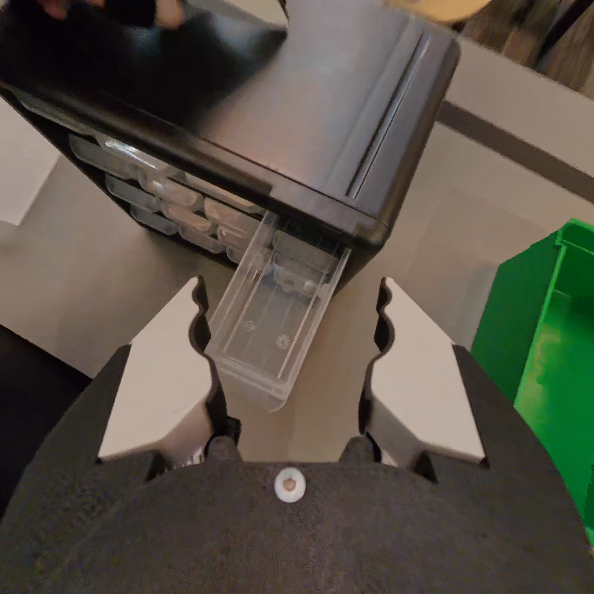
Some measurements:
1. camera to the table at (62, 258) longer than camera to the cabinet at (319, 122)? Yes or no?
Yes.
2. Could you estimate how far the point at (299, 143) is from the camera? Use a full sentence.
The distance between the camera and the point at (299, 143) comes out to 5.9 inches.
3. How far away does the point at (318, 185) sit from the point where this was shot? Use a full sentence.
Measured from the camera, the point at (318, 185) is 5.7 inches away.
4. What's the camera's distance to the green bin at (541, 361)? Use a full sentence.
The photo places the green bin at (541, 361) at a depth of 14.0 inches.
5. how far between the table at (62, 258) and the point at (329, 203)
Use a full sentence.
The table at (62, 258) and the point at (329, 203) sit about 14.7 inches from each other.
6. How far off is the point at (514, 391) from whoever took this picture? Use a full sentence.
The distance between the lens and the point at (514, 391) is 9.8 inches.
7. Depth-wise, the point at (433, 219) or the point at (329, 203): which comes first? Use a full sentence.
Of the point at (433, 219) and the point at (329, 203), the lower depth value goes to the point at (329, 203).
